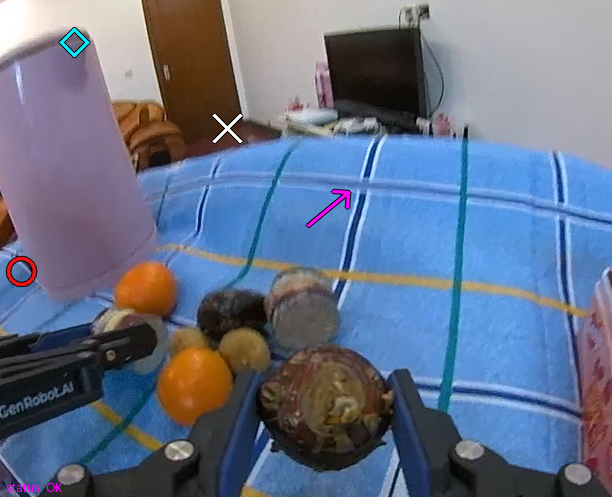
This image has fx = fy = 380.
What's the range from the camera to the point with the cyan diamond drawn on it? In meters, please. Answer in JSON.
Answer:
{"value_m": 0.219}
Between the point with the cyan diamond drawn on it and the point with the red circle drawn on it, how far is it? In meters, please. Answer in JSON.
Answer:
{"value_m": 0.255}
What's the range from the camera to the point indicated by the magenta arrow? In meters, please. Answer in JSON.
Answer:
{"value_m": 0.294}
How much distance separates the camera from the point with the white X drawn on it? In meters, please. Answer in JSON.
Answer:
{"value_m": 4.355}
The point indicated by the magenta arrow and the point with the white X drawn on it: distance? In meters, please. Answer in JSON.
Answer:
{"value_m": 4.419}
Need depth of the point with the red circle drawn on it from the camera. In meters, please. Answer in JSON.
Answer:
{"value_m": 0.331}
